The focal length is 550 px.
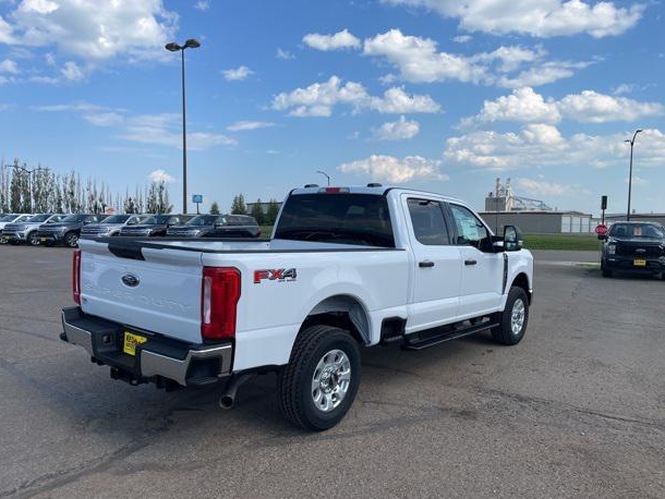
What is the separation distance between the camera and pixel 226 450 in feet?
12.8

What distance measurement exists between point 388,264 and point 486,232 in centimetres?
238

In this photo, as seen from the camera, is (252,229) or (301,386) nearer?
(301,386)

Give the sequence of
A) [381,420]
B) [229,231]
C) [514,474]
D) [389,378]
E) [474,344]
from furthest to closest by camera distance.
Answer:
1. [229,231]
2. [474,344]
3. [389,378]
4. [381,420]
5. [514,474]

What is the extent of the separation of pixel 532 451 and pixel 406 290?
1.72m

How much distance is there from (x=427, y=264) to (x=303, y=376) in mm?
1869

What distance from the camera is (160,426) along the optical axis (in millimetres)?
4305

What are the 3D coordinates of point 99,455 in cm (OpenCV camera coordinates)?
(-160, 142, 379)

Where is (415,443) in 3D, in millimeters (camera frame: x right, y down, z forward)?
(612, 1427, 4027)

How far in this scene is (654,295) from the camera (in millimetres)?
12504

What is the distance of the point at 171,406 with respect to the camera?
4.72 meters

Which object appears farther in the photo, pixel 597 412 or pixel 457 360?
pixel 457 360

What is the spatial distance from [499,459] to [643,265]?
45.9 feet

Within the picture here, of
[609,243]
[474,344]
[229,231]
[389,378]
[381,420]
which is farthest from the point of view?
[229,231]

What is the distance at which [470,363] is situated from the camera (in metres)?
6.35

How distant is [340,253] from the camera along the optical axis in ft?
14.1

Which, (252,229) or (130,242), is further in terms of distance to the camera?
(252,229)

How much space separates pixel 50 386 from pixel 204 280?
8.97ft

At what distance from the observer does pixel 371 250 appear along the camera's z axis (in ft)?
15.6

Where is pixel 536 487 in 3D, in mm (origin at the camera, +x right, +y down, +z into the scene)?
(1272, 1483, 3413)

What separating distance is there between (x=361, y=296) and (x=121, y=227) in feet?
79.0

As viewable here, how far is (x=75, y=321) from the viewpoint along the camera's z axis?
458 cm

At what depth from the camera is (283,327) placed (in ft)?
12.7
